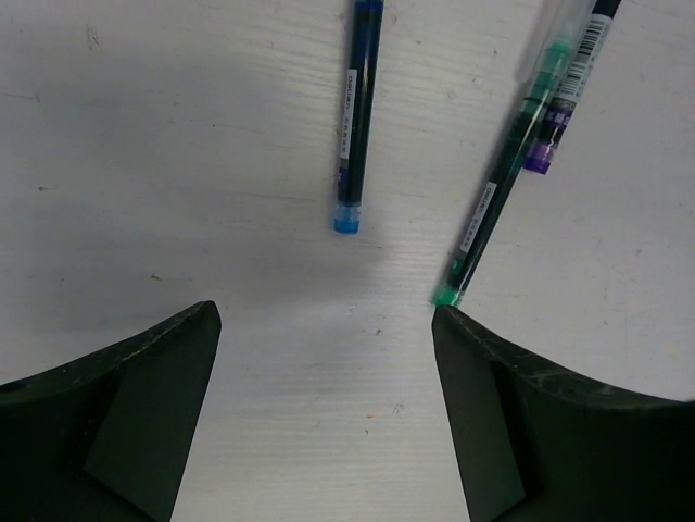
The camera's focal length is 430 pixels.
[request] Tell me the distance between the camera and the table located at x=163, y=163. Give it in centimeters.
[reply] 14.7 centimetres
[request] Tell me the distance between the camera and pixel x=186, y=458. Give it in centimeters.
[reply] 12.1 centimetres
[request] Tell me the distance between the camera and pixel x=585, y=216. Give it in centimeters.
[reply] 18.9 centimetres
[request] Tell me the distance between the camera and pixel x=402, y=239. Give it in centimeters.
[reply] 17.5 centimetres
[request] Tell me the distance between the camera and pixel x=252, y=228. Give it in centimeters.
[reply] 16.1 centimetres
[request] Tell me the distance between the camera and pixel x=468, y=377. Give it in centimeters.
[reply] 10.7 centimetres
